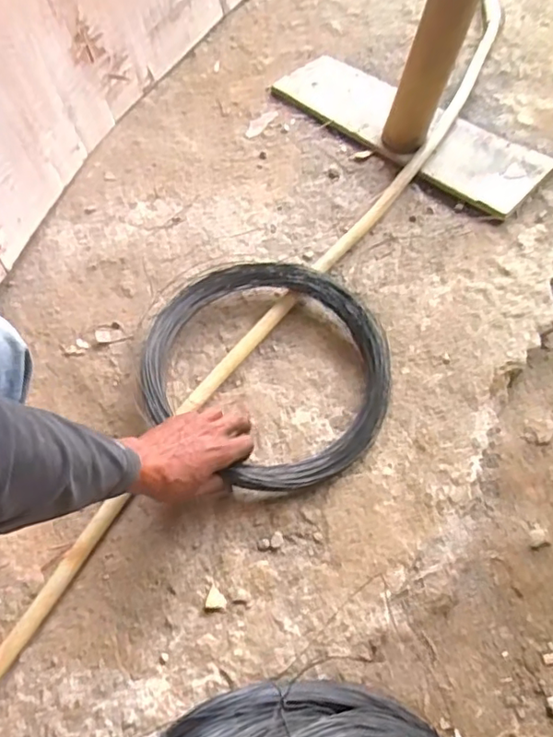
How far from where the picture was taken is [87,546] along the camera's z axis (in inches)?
25.61

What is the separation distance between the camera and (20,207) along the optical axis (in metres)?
0.81

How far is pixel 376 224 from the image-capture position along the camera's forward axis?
2.889 feet

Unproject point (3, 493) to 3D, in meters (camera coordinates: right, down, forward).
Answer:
(-0.175, 0.080, 0.376)

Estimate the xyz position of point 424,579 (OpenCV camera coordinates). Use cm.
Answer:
(15.9, 22.7, 63.0)

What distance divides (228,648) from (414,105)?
0.78 meters

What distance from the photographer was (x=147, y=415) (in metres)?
0.72

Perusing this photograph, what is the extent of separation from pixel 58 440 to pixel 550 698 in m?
0.59

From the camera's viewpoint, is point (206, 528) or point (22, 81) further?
point (22, 81)

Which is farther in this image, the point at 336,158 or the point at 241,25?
the point at 241,25

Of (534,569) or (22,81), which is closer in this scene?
(534,569)

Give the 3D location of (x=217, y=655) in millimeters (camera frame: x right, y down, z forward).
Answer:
(-59, 292, 596)

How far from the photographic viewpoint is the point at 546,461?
2.460 feet

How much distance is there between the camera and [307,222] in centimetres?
88.7

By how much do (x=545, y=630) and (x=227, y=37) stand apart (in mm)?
1121

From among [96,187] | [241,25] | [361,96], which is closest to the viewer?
[96,187]

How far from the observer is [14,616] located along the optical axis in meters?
0.61

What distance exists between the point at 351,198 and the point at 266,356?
31.3 centimetres

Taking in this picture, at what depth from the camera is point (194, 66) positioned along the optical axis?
1083 mm

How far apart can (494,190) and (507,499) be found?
47.0 cm

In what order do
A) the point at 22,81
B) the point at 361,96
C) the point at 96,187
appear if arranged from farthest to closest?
the point at 361,96 > the point at 96,187 > the point at 22,81

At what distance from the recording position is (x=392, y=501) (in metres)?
0.66

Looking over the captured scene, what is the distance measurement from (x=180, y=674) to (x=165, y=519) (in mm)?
161
